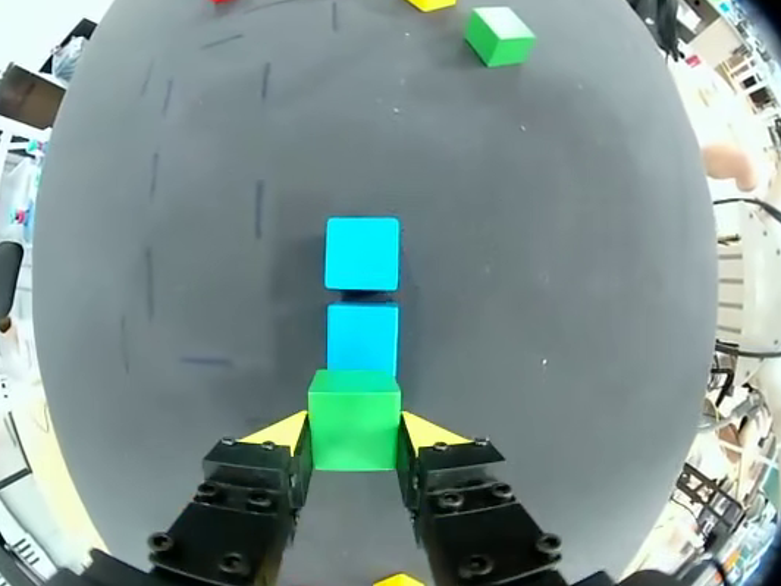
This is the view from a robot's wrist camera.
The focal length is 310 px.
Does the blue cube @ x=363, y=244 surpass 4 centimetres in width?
nope
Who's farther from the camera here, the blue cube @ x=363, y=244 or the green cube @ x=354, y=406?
blue cube
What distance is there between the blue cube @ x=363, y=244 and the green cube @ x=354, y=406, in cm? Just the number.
6.4
